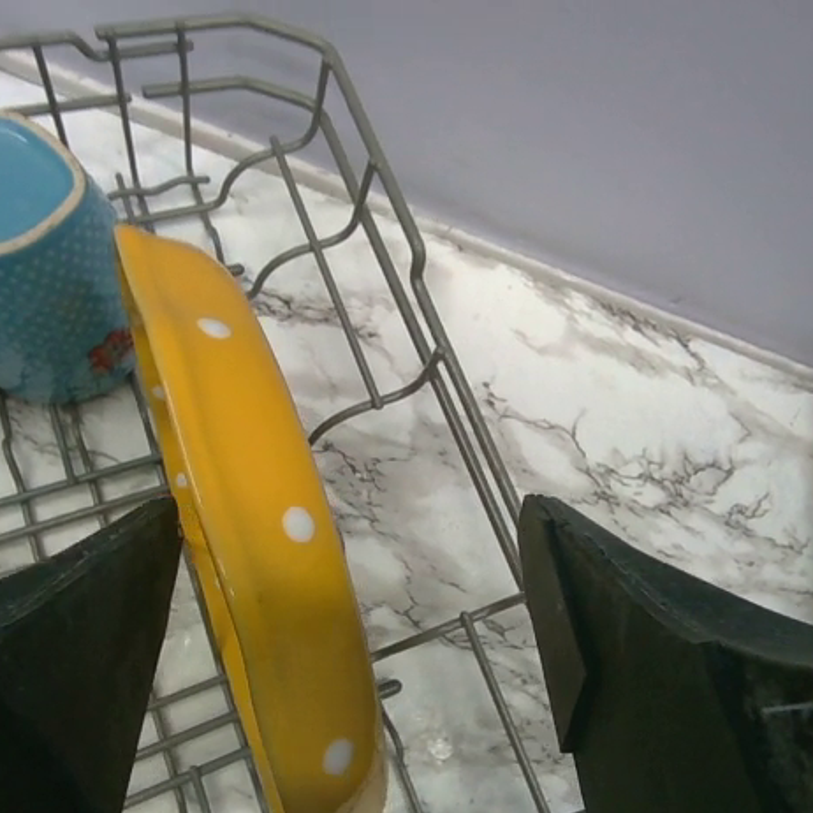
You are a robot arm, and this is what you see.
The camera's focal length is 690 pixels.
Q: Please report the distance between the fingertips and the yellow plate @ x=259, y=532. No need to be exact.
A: 3 centimetres.
